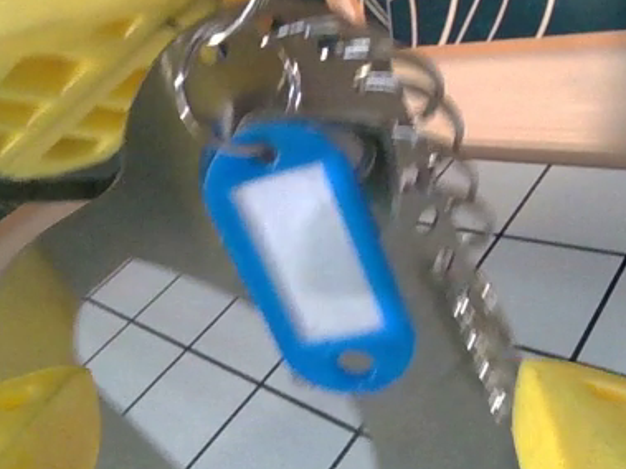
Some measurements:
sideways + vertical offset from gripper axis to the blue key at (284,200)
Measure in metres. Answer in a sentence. In the tool frame, pointing the fingers straight at the blue key at (284,200) calls for a shift of 0.003m left and 0.028m up.
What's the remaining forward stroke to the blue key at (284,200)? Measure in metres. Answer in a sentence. The along-axis distance from the fingertips to the blue key at (284,200) works out to 0.008m.
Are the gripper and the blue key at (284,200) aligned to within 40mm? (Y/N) Y
